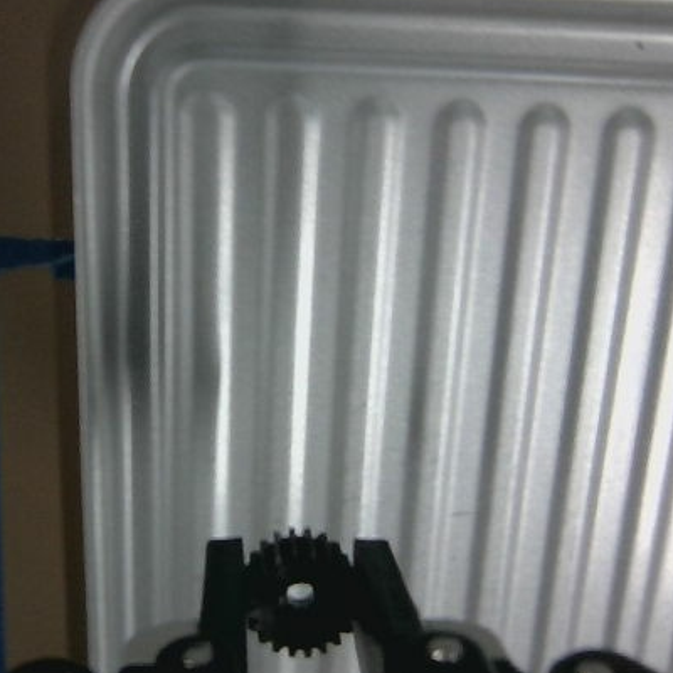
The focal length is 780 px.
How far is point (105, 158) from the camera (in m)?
0.185
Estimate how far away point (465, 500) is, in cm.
21.0
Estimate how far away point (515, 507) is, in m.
0.210
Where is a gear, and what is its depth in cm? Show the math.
Position in the image: (298, 572)
Edges: (299, 535), (299, 650)
Size in the image = 650 - 535 = 115 px
Physical size ≈ 2.1 cm
Depth = focal length * physical size / size in the image = 780 * 2.1 / 115 = 14.2 cm
